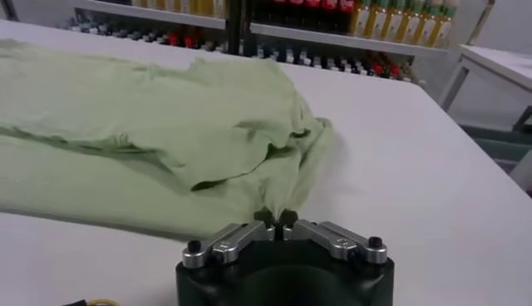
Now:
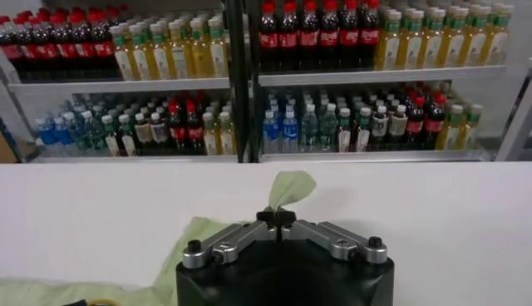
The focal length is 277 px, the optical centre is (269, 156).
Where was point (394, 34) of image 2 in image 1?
[366, 7]
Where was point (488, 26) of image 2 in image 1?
[439, 15]
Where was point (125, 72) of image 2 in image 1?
[134, 0]
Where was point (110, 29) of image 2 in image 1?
out of view
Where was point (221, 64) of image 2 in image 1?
[220, 6]
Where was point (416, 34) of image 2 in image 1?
[383, 10]
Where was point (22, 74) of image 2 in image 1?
out of view
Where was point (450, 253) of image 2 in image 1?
[332, 102]
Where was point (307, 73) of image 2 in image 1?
[291, 27]
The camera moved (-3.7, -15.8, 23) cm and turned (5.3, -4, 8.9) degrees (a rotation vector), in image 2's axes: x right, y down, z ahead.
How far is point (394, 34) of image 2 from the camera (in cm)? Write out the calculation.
In image 1: (366, 7)
Lens distortion: small
With the camera's turn undone = (366, 7) rotated by (-5.3, 4, -8.9) degrees = (361, 21)
Shift in x = 361 - 394 = -33 px
Pixels from centre = 361 - 269 = 92 px
Depth = (focal length · move right - pixels from centre · move ahead) / shift = (277 · (-3.7) - 92 · 23) / (-33) = (-1024.9 - 2116) / (-33) = -3140.9 / (-33) = 95.2 cm
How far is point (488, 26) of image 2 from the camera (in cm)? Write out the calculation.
In image 1: (439, 15)
Lens distortion: small
With the camera's turn undone = (439, 15) rotated by (-5.3, 4, -8.9) degrees = (436, 15)
Shift in x = 436 - 488 = -52 px
Pixels from centre = 436 - 269 = 167 px
Depth = (focal length · move right - pixels from centre · move ahead) / shift = (277 · (-3.7) - 167 · 23) / (-52) = (-1024.9 - 3841) / (-52) = -4865.9 / (-52) = 93.6 cm
